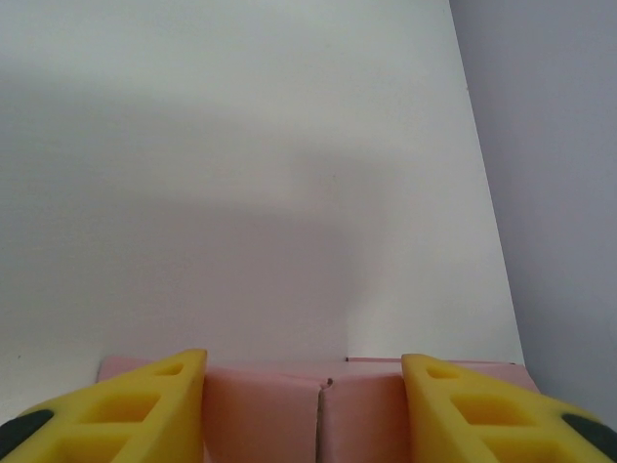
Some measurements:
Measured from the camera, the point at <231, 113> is 7.9 in away.
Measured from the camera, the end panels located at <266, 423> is 3.0 in away.
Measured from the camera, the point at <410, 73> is 15.4 in away.
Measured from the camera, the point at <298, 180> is 9.1 in away.
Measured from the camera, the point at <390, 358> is 10.6 in away.
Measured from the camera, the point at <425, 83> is 16.5 in away.
